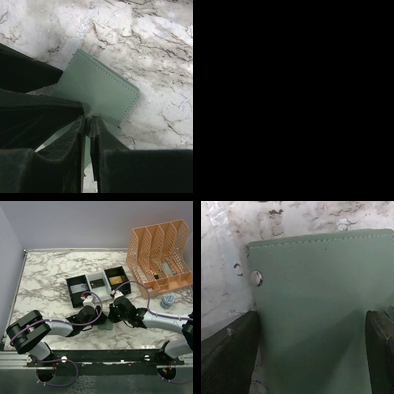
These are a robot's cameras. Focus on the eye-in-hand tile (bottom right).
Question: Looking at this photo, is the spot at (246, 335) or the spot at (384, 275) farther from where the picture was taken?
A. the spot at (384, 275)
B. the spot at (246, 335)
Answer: A. the spot at (384, 275)

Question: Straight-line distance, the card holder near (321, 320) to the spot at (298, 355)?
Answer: 1.9 centimeters

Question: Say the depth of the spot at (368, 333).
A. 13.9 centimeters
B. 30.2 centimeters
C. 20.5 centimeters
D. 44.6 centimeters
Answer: A. 13.9 centimeters

